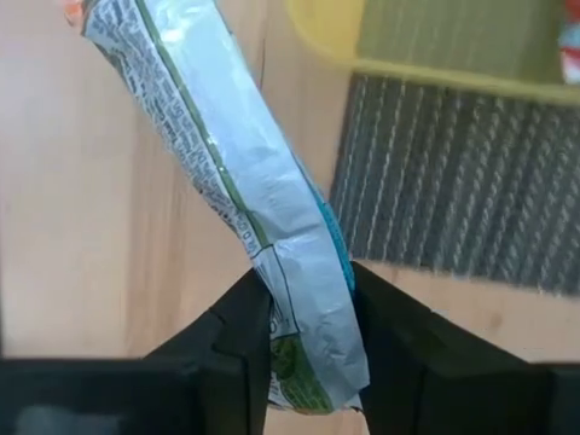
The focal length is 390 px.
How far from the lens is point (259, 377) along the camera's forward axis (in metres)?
0.07

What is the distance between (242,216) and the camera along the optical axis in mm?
85

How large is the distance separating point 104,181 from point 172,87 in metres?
0.10

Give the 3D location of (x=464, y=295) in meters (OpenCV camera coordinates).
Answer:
(0.071, 0.032, 0.163)

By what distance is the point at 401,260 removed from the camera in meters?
0.16

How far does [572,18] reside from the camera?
0.14 m

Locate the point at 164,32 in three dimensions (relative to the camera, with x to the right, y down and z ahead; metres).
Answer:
(-0.026, -0.039, 0.080)

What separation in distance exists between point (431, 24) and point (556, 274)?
0.354 feet

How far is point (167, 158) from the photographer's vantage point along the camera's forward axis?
16.3cm

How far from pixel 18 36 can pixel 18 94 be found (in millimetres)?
24

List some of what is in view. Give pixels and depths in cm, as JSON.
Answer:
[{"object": "silver-blue bar", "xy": [250, 192], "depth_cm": 8.3}]

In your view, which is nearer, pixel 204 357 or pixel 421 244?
pixel 204 357

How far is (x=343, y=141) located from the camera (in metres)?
0.15

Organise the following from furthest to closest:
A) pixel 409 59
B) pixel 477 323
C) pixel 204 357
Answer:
pixel 477 323 > pixel 409 59 > pixel 204 357

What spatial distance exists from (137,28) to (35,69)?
11.5 centimetres

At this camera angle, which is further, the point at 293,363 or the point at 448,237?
the point at 448,237

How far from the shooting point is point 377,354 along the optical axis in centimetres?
8.2

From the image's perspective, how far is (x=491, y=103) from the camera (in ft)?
0.48
